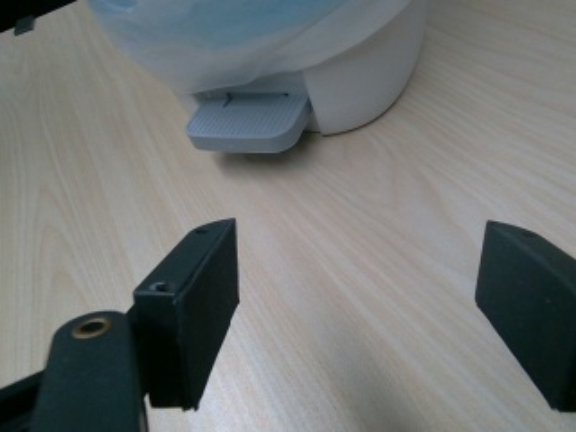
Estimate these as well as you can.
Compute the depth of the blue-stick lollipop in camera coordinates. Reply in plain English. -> This image doesn't seem to have a blue-stick lollipop in it.
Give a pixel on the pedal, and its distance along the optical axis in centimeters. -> (249, 121), 21.3 cm
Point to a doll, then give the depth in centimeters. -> I can't answer that: there isn't a doll in the photo.
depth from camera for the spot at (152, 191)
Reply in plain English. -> Estimated at 24.4 cm.
